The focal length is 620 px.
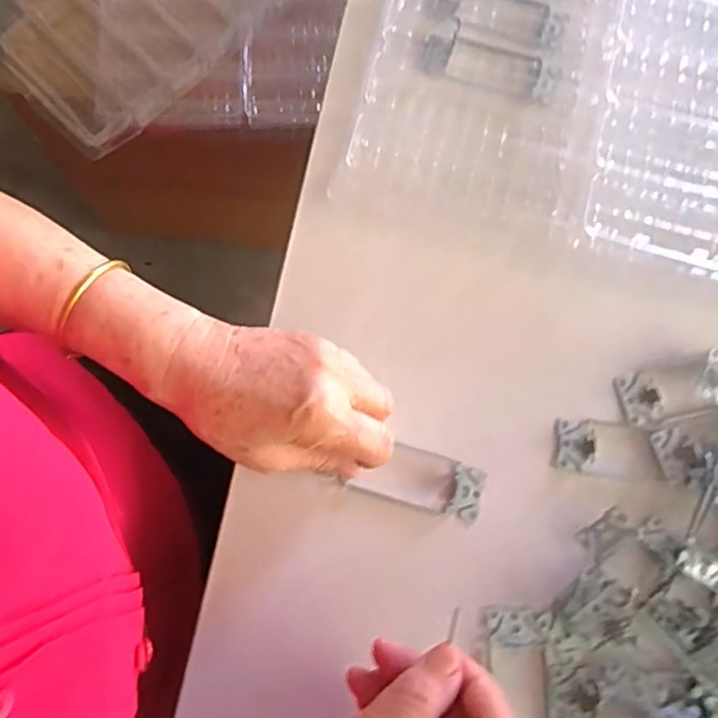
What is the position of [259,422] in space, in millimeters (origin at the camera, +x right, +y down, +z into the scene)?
(-55, 33, 332)

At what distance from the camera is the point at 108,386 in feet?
1.498

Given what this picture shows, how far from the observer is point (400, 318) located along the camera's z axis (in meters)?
0.439

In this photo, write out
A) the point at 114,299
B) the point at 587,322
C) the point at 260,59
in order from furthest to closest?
the point at 260,59 > the point at 587,322 > the point at 114,299

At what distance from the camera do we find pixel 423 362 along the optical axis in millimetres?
436

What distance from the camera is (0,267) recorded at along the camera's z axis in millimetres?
330

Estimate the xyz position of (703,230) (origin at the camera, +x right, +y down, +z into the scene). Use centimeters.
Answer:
(24.7, -9.6, 47.1)

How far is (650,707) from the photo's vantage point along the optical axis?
0.399 metres

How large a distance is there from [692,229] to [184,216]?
806 mm

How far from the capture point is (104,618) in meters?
0.285

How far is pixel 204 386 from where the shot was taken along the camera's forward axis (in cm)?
33.1

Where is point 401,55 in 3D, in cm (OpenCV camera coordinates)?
(3.2, -23.8, 46.9)

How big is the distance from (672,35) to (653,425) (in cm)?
30.4

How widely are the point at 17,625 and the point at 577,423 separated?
1.145ft

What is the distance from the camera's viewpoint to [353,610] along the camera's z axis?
1.317 feet

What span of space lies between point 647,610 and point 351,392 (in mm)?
236

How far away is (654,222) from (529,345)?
134 mm

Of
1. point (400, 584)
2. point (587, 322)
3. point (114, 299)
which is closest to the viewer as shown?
point (114, 299)

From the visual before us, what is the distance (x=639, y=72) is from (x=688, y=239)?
0.445 feet

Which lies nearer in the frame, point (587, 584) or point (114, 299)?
point (114, 299)

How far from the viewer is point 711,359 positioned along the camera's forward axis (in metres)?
0.446

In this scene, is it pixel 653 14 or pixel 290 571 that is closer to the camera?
pixel 290 571
